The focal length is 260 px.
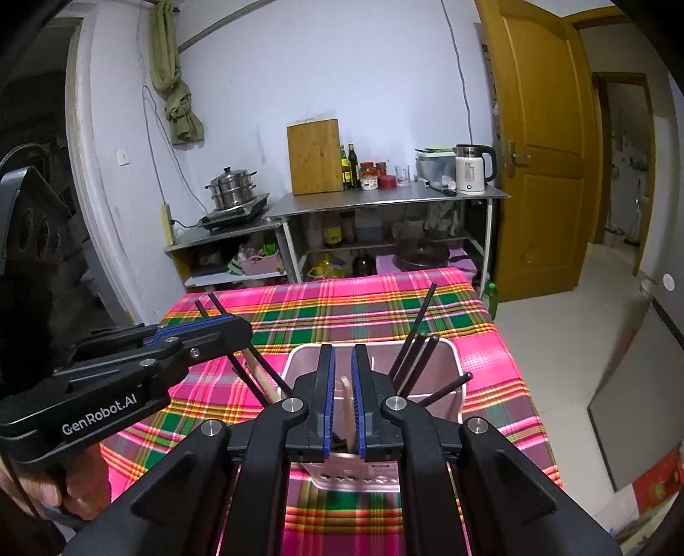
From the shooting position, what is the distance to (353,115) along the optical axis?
1.29 m

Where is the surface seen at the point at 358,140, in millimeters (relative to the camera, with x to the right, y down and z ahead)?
(103, -861, 1371)

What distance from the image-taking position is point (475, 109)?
1.18 metres

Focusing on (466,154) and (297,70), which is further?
(297,70)

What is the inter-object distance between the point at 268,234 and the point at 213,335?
1.24 metres

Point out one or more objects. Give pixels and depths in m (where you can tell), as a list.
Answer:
- wooden chopstick [348, 411]
- utensil holder [372, 473]: 0.192 m
- plaid tablecloth [363, 308]: 0.513 m

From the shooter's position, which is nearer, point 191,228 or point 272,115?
point 272,115

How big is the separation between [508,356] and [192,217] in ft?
5.84

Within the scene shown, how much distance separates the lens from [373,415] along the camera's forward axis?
0.08 m

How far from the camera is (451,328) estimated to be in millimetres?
416

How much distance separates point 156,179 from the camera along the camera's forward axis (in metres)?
1.13

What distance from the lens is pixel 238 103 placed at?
1.26m

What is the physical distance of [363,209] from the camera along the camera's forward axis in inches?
58.19

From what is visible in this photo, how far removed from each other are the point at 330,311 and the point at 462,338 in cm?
25.5

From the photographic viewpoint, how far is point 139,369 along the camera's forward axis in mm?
69

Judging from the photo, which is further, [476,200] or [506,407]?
[476,200]

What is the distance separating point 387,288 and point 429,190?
2.897 feet

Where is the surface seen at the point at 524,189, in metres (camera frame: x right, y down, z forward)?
(0.974, -0.521, 1.075)
